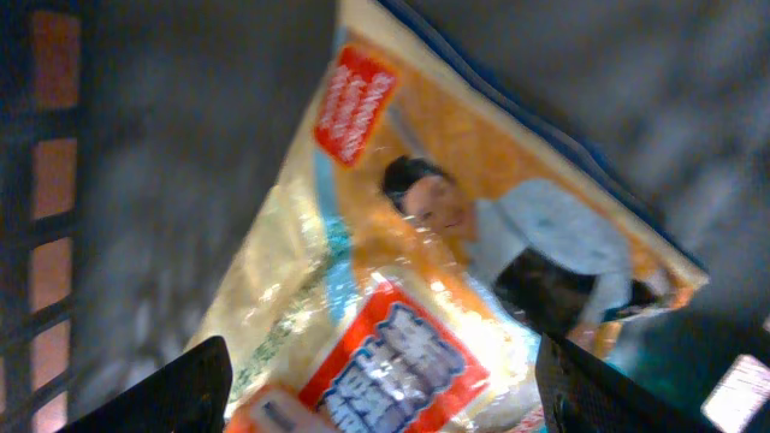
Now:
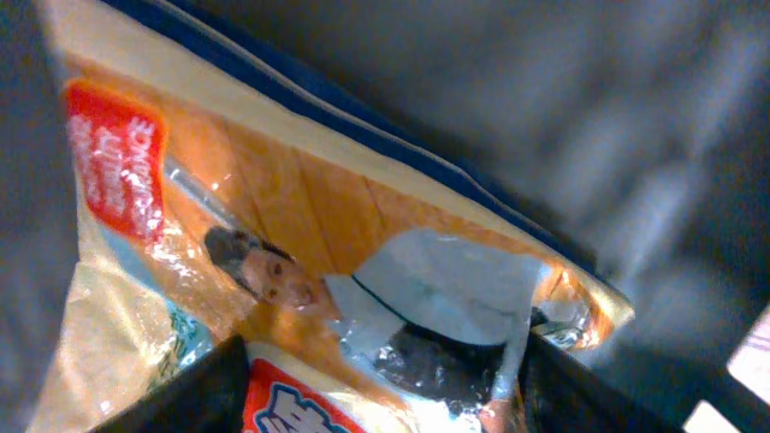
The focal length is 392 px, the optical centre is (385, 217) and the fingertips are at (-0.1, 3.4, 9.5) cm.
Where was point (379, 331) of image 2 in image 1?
[508, 245]
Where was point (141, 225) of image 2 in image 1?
[346, 150]
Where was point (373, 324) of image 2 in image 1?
[504, 240]
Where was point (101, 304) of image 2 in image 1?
[284, 223]
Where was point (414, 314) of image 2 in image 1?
[536, 239]
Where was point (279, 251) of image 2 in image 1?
[446, 178]
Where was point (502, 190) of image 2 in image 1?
[608, 165]
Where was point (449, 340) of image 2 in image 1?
[557, 265]
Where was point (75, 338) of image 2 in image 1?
[259, 242]
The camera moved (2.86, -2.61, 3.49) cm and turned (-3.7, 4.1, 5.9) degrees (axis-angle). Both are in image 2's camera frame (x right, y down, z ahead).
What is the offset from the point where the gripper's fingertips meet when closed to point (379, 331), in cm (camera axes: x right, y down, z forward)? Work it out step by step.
Match in image 1: (508, 245)
Lens distortion: small
Corrected for the turn = (508, 245) rotated by (3.7, -4.1, -5.9) degrees = (479, 208)
Shift in y = 208 - 331 = -123 px
Pixels from centre = 208 - 217 = -9 px
Depth = (focal length * move down - pixels from centre * move ahead) / shift = (392 * (-2.61) - (-9) * 3.49) / (-123) = (-1023.12 - (-31.41)) / (-123) = -991.71 / (-123) = 8.1 cm
Right of the camera = (x - centre x) * depth / focal length = (379 - 385) * 8.1 / 392 = -0.1 cm
Down from the camera = (y - centre y) * depth / focal length = (331 - 217) * 8.1 / 392 = 2.4 cm
From the fingertips = (right, down, depth) - fingertips = (-0.1, 2.4, 8.1) - (-0.1, 3.4, 9.5) = (0.0, -1.0, -1.4) cm
Between the fingers? maybe
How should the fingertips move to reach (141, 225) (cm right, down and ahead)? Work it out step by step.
Match in image 1: (346, 150)
Lens distortion: small
Corrected for the turn = (346, 150) rotated by (3.7, -4.1, -5.9) degrees = (309, 129)
Shift in x = 309 - 141 = 168 px
Pixels from centre = 309 - 385 = -76 px
Depth = (focal length * move right - pixels from centre * move ahead) / shift = (392 * 2.86 - (-76) * 3.49) / 168 = (1121.12 - (-265.24)) / 168 = 1386.36 / 168 = 8.3 cm
Right of the camera = (x - centre x) * depth / focal length = (141 - 385) * 8.3 / 392 = -5.2 cm
Down from the camera = (y - centre y) * depth / focal length = (225 - 217) * 8.3 / 392 = 0.2 cm
From the fingertips = (right, down, depth) - fingertips = (-5.2, 0.2, 8.3) - (-0.1, 3.4, 9.5) = (-5.1, -3.2, -1.2) cm
Between the fingers? no
